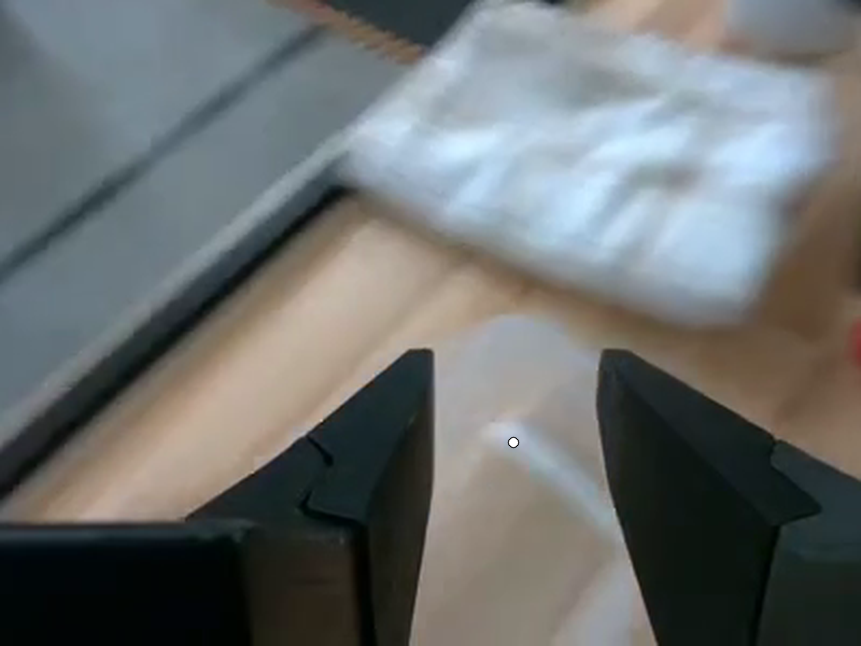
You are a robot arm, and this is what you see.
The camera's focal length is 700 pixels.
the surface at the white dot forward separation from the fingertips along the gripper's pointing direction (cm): 19
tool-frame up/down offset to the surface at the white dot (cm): 14 down
